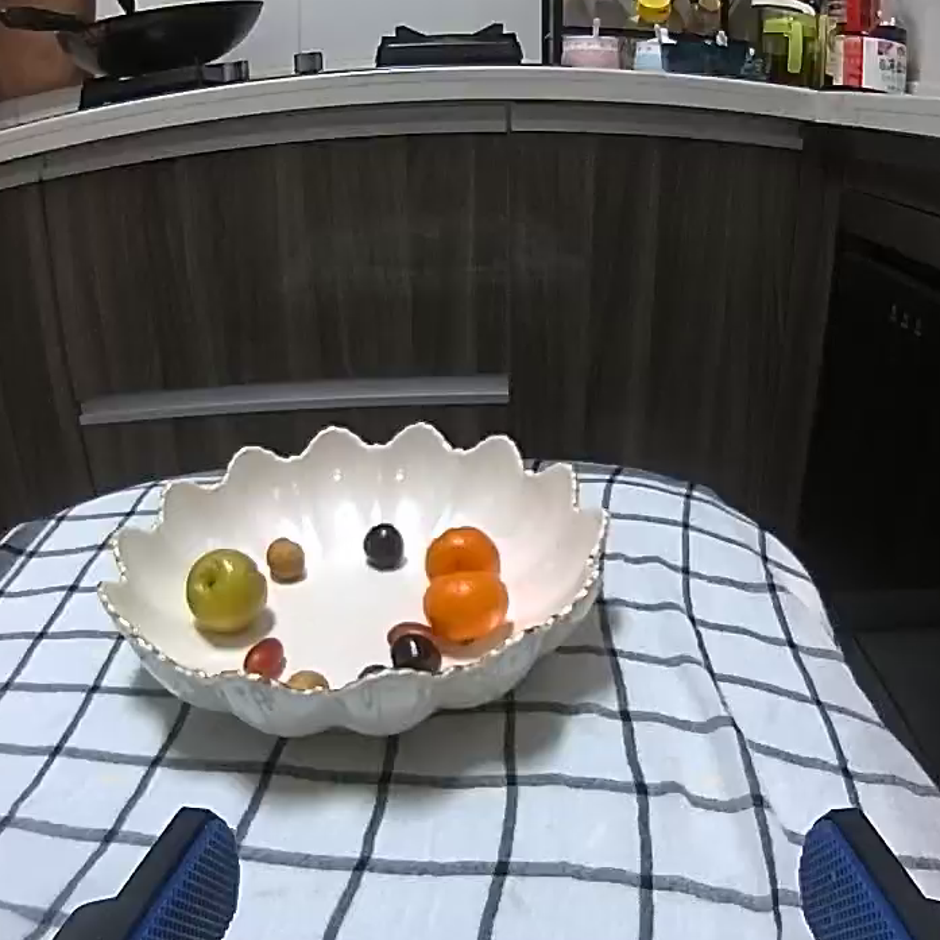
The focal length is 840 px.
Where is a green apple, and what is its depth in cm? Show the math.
Position in the image: (225, 587)
Edges: (226, 549), (226, 633)
Apparent size = 633 - 549 = 84 px
True size: about 4.8 cm
Depth = focal length * true size / apparent size = 840 * 4.8 / 84 = 48.0 cm
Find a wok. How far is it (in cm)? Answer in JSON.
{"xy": [158, 39], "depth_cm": 92.2}
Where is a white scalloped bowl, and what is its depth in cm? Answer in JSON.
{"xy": [322, 496], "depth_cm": 56.2}
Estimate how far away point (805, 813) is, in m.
0.35
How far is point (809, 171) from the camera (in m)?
0.89
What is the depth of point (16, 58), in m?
1.13
